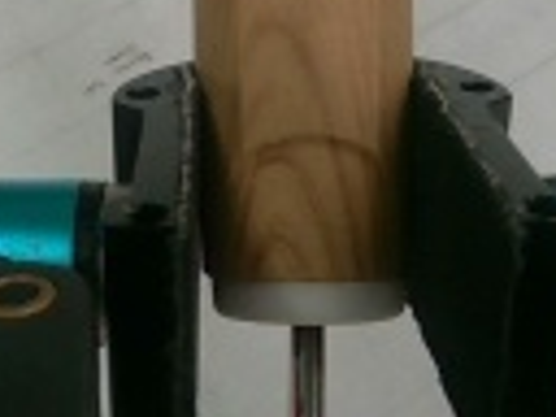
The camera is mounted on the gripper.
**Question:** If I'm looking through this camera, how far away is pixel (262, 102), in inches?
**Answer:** About 3.5 inches from the camera.

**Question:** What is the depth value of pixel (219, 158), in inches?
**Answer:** It's 3.6 inches away.

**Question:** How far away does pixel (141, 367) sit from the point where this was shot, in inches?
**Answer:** 2.9 inches from the camera.

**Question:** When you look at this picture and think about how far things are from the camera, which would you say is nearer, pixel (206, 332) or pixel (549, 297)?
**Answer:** It looks like pixel (549, 297) is nearer.

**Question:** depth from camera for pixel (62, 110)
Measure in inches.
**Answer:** 7.4 inches from the camera.

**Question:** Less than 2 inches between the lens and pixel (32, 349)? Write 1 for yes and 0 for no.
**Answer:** 0

